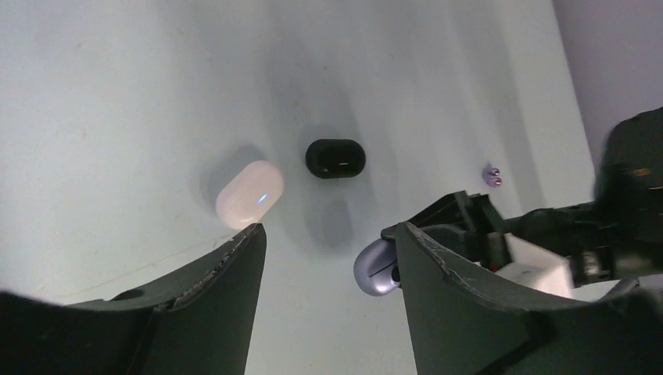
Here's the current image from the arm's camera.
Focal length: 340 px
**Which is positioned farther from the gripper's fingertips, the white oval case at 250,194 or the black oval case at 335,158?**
black oval case

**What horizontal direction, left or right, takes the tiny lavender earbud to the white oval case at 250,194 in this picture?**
left

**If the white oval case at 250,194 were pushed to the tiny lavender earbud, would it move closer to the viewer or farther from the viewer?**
farther

